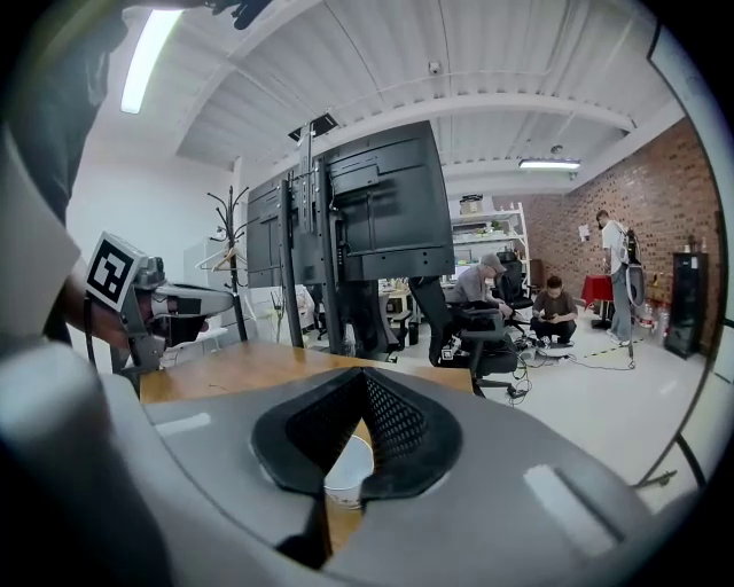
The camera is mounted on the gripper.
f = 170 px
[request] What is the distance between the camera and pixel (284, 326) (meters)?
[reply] Estimated at 2.04 m.
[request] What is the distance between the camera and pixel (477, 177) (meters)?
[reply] Estimated at 2.39 m.
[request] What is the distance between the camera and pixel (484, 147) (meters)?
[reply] Estimated at 1.83 m.
